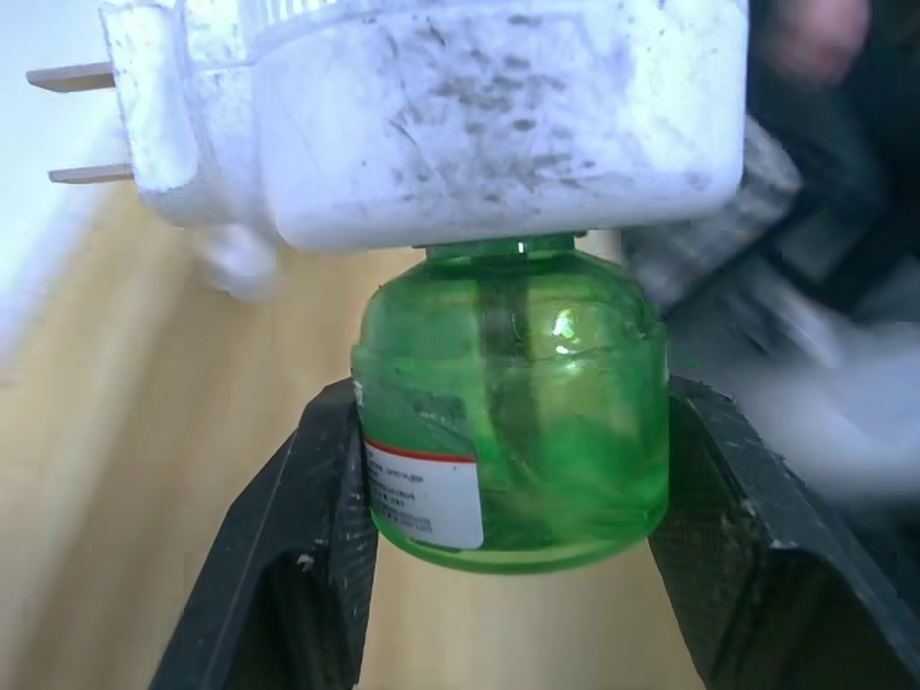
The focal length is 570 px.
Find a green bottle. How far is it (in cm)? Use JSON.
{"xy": [511, 404], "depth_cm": 6.2}
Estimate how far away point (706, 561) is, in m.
0.066
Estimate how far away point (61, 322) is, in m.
0.267
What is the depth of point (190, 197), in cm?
6.9
